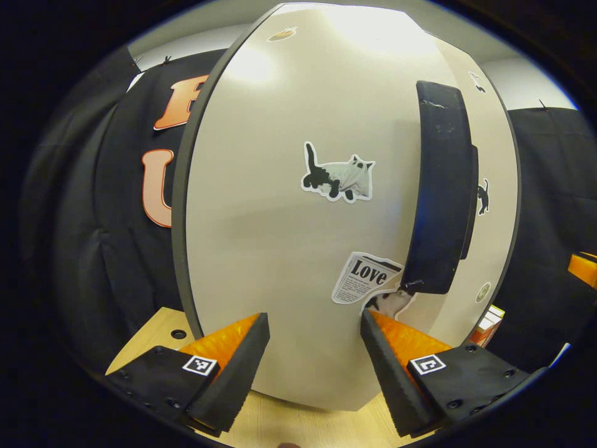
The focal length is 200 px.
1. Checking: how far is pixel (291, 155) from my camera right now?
Relative to the camera, pixel (291, 155) sits at a depth of 113 mm.
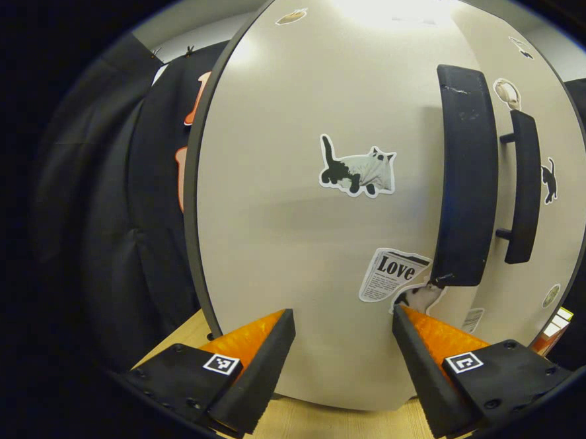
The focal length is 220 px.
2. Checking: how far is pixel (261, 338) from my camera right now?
Relative to the camera, pixel (261, 338) sits at a depth of 105 mm.
